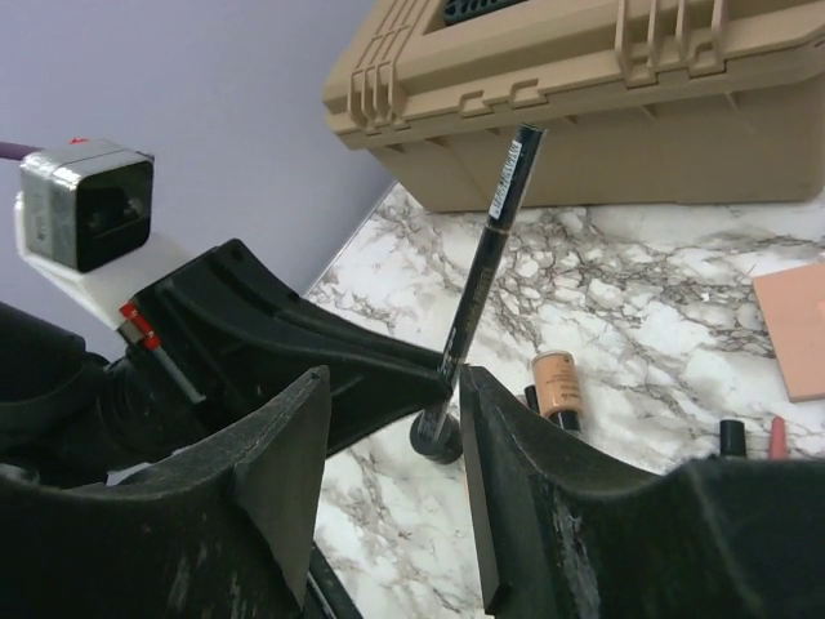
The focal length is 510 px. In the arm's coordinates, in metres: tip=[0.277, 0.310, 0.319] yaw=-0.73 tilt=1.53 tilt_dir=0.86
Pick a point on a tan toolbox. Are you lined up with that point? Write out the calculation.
Tan toolbox: pixel (580, 90)
Going straight down, the gripper lands at: (636, 561)
Error right in the image ≈ 0.076 m, after correcting for the viewing angle (in raw pixels, the point is left of the landing spot)
Error up in the image ≈ 0.271 m
Image right, in the arm's axes = (cos(yaw), sin(yaw)) = (cos(-0.73), sin(-0.73)) = (0.745, -0.667)
Image up, in the arm's axes = (-sin(yaw), cos(yaw)) = (0.667, 0.745)
Move = error right * image right + error up * image up = 0.076 * (0.745, -0.667) + 0.271 * (0.667, 0.745) = (0.237, 0.151) m
Goal = tip + move = (0.277, 0.310) + (0.237, 0.151) = (0.514, 0.461) m
Length of the move = sqrt(0.237^2 + 0.151^2) = 0.281 m
Lined up (within 0.02 m)? 0.281 >= 0.02, so no
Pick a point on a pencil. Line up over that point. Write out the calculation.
Pencil: pixel (490, 241)
Going straight down, the gripper lands at: (636, 561)
Error right in the image ≈ 0.030 m, after correcting for the viewing angle (in raw pixels, the point is left of the landing spot)
Error up in the image ≈ 0.050 m
Image right, in the arm's axes = (cos(yaw), sin(yaw)) = (cos(-0.73), sin(-0.73)) = (0.745, -0.667)
Image up, in the arm's axes = (-sin(yaw), cos(yaw)) = (0.667, 0.745)
Move = error right * image right + error up * image up = 0.030 * (0.745, -0.667) + 0.050 * (0.667, 0.745) = (0.056, 0.017) m
Goal = tip + move = (0.277, 0.310) + (0.056, 0.017) = (0.333, 0.327) m
Length of the move = sqrt(0.056^2 + 0.017^2) = 0.059 m
Already lined up (within 0.02 m)? 0.059 >= 0.02, so no
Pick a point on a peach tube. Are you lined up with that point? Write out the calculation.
Peach tube: pixel (557, 383)
Going straight down, the gripper lands at: (636, 561)
Error right in the image ≈ -0.020 m
Error up in the image ≈ 0.131 m
Image right, in the arm's axes = (cos(yaw), sin(yaw)) = (cos(-0.73), sin(-0.73)) = (0.745, -0.667)
Image up, in the arm's axes = (-sin(yaw), cos(yaw)) = (0.667, 0.745)
Move = error right * image right + error up * image up = -0.020 * (0.745, -0.667) + 0.131 * (0.667, 0.745) = (0.072, 0.111) m
Goal = tip + move = (0.277, 0.310) + (0.072, 0.111) = (0.349, 0.421) m
Length of the move = sqrt(0.072^2 + 0.111^2) = 0.132 m
Lined up (within 0.02 m)? 0.132 >= 0.02, so no
